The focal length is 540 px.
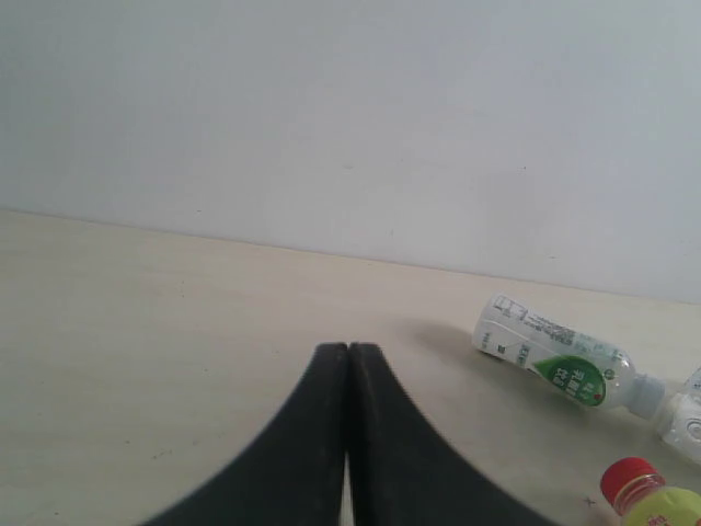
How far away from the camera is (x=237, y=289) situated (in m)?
0.583

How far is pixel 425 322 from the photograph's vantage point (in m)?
0.611

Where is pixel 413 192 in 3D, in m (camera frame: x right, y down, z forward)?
(0.085, -0.061, 0.706)

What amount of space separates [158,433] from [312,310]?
0.228 m

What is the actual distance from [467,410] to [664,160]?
1.615 feet

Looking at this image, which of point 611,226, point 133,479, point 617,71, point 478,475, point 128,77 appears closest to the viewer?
point 478,475

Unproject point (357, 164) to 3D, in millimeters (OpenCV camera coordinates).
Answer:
(11, -93, 676)

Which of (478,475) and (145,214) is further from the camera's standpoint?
(145,214)

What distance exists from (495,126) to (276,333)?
15.04 inches

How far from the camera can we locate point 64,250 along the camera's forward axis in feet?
1.905

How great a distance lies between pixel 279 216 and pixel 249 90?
0.161m

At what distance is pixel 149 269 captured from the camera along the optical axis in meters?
0.583

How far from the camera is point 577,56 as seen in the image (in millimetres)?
661

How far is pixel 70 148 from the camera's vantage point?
614 millimetres

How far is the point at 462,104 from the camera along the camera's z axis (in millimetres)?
664

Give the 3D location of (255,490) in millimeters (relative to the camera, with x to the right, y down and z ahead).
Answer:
(-11, 30, 65)

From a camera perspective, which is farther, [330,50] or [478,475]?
[330,50]

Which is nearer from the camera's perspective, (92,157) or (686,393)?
(686,393)

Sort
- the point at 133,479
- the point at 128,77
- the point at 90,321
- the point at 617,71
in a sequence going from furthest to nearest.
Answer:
the point at 617,71 → the point at 128,77 → the point at 90,321 → the point at 133,479

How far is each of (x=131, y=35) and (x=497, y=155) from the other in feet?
1.487

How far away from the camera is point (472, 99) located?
0.663 meters

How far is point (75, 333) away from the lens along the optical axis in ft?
1.511

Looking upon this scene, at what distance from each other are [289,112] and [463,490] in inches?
23.60
